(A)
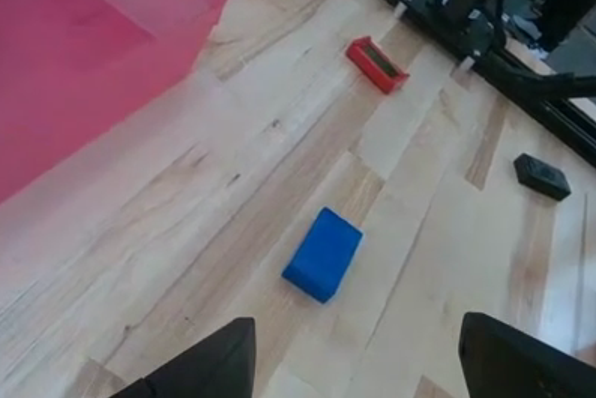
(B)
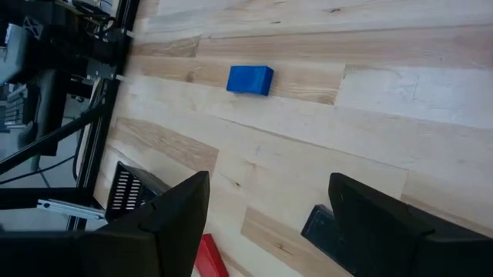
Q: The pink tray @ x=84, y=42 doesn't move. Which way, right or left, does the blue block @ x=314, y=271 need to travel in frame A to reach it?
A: left
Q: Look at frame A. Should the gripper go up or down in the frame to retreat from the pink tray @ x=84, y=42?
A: down
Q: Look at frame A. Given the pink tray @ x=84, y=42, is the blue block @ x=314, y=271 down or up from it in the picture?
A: down
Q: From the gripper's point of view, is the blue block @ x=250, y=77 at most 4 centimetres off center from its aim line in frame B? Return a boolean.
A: true
